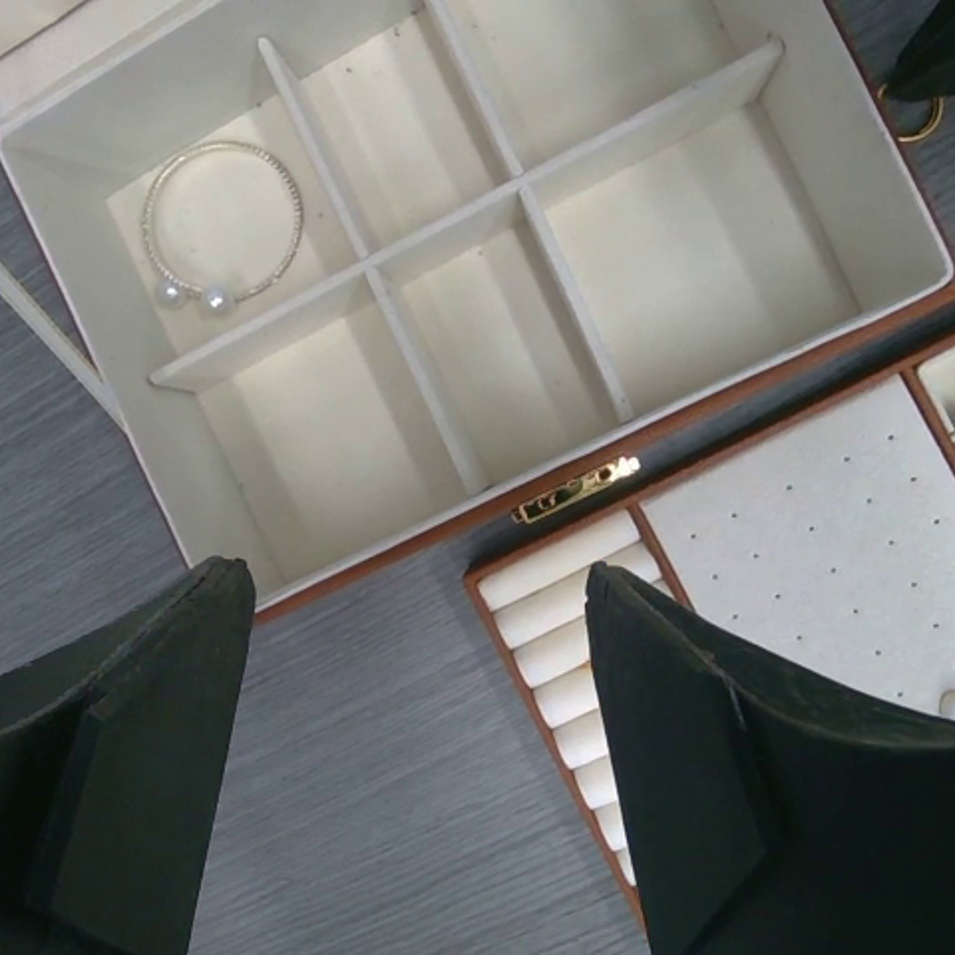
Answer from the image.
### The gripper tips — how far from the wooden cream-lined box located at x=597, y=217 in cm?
16.6 centimeters.

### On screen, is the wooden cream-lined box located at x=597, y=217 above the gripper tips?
Yes.

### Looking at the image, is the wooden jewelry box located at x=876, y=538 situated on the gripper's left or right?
Right.

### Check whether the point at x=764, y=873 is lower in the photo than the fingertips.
Yes.

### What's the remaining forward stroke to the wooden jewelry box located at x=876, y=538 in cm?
5.6 centimeters.

